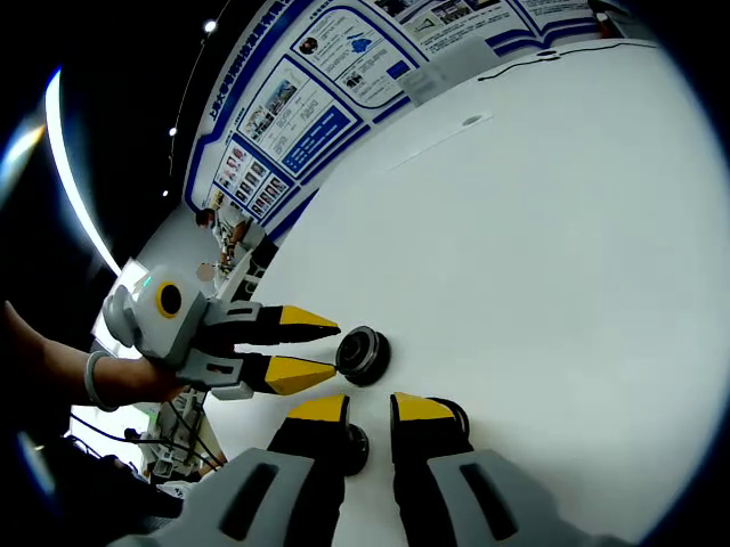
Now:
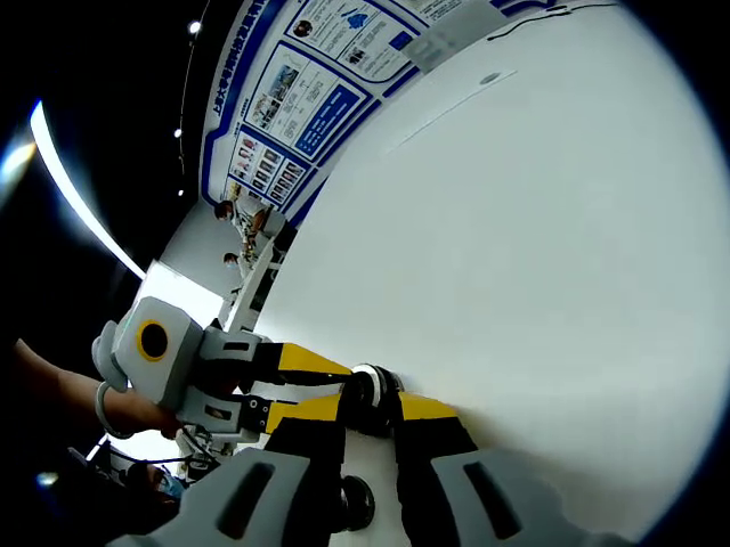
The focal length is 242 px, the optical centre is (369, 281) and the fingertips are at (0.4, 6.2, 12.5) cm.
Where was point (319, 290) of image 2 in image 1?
[312, 288]
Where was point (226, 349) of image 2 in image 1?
[230, 314]
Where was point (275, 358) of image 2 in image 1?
[276, 317]
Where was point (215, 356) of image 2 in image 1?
[219, 320]
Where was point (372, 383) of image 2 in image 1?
[370, 341]
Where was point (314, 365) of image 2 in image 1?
[310, 320]
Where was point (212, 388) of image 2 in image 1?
[214, 349]
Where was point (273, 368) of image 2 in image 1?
[274, 325]
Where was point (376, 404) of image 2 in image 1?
[369, 363]
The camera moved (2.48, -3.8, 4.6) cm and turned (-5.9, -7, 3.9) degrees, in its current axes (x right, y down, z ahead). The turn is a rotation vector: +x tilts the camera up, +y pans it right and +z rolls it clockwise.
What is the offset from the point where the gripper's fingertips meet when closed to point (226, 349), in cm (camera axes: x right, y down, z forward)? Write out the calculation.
In image 1: (230, 314)
Lens distortion: too large to triangulate
Estimated depth ≈ 15.5 cm
Right of the camera ≈ -10.9 cm
Down from the camera ≈ 5.1 cm
Offset = (right, down, depth) − fingertips = (-10.9, 5.1, 15.5) − (0.4, 6.2, 12.5) = (-11.3, -1.1, 3.0) cm
Would closing now pinch that exact spot? no
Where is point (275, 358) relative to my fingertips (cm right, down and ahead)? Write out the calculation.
In image 1: (276, 317)
Lens distortion: too large to triangulate
Estimated depth ≈ 14.1 cm
Right of the camera ≈ -6.0 cm
Down from the camera ≈ 4.9 cm
Offset = (right, down, depth) − fingertips = (-6.0, 4.9, 14.1) − (0.4, 6.2, 12.5) = (-6.4, -1.3, 1.6) cm
Would closing now pinch that exact spot? no
